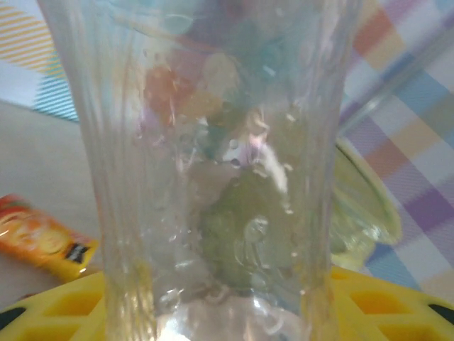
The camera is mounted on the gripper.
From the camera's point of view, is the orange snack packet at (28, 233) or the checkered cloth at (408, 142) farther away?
the checkered cloth
